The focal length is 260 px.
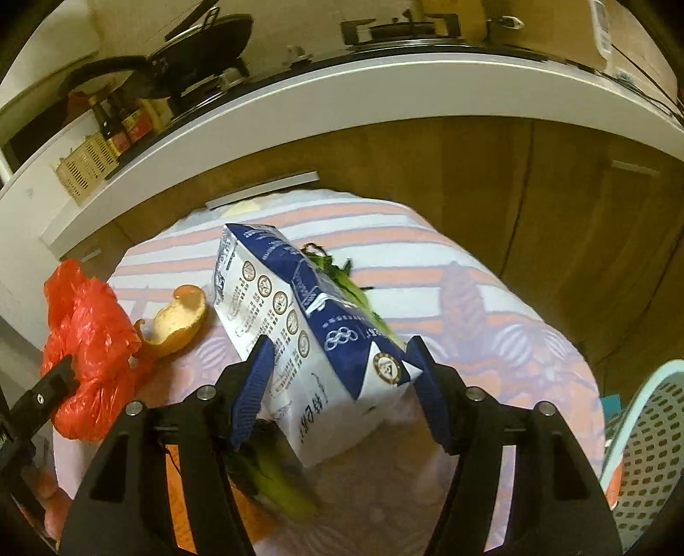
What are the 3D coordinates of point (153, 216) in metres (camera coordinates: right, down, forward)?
(-0.273, -0.090, 0.303)

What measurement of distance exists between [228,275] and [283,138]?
142 mm

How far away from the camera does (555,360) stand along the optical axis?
111 mm

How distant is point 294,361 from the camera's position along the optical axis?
0.335ft

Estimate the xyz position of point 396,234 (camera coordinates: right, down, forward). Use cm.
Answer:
(3.9, -3.2, 18.2)

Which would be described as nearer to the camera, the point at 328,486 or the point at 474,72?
the point at 328,486

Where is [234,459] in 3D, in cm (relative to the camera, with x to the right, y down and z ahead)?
(-5.5, 9.2, 10.3)

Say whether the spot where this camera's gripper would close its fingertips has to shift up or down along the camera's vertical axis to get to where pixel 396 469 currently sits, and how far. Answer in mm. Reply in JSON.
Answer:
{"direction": "down", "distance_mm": 56}

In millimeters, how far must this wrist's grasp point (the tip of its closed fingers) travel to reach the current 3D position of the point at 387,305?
41

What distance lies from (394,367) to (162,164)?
303 millimetres

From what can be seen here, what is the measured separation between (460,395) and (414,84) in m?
0.210

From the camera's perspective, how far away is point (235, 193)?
10.49 inches

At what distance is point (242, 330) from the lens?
0.432 feet

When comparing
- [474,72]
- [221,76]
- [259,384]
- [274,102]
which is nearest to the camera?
[259,384]

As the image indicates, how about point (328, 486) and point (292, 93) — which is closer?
point (328, 486)

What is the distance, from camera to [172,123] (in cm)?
36.8

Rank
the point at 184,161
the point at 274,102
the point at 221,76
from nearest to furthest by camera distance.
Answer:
1. the point at 274,102
2. the point at 184,161
3. the point at 221,76

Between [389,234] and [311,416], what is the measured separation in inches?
5.20

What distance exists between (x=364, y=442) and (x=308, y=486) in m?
0.038

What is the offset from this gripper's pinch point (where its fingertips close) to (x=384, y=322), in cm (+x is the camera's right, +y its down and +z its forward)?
(2.3, -1.2, 1.8)

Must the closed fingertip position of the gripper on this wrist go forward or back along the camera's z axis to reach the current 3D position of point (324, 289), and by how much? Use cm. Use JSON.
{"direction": "back", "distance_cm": 2.5}

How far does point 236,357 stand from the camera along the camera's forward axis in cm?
16.1

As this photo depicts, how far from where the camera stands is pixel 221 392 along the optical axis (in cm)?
7.4

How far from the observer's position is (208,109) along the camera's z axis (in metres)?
0.255

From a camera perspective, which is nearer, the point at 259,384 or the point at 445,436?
the point at 445,436

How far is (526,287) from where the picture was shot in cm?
37.6
